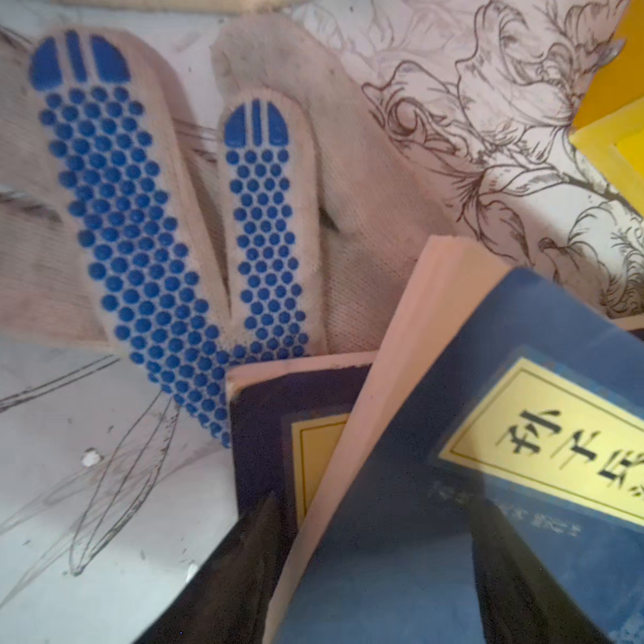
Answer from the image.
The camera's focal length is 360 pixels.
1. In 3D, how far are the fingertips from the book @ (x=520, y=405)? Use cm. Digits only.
4.8
